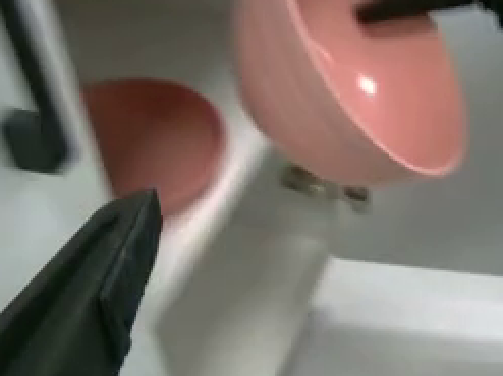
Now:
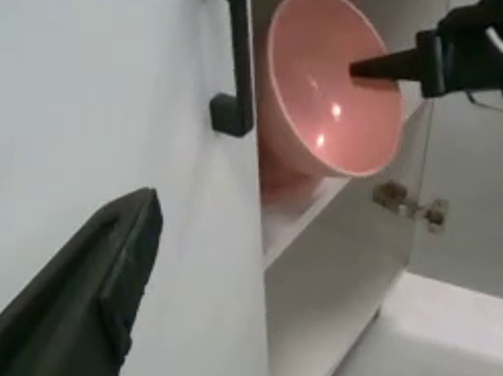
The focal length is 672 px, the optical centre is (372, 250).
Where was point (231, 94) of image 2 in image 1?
[27, 109]
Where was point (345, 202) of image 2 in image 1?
[252, 192]
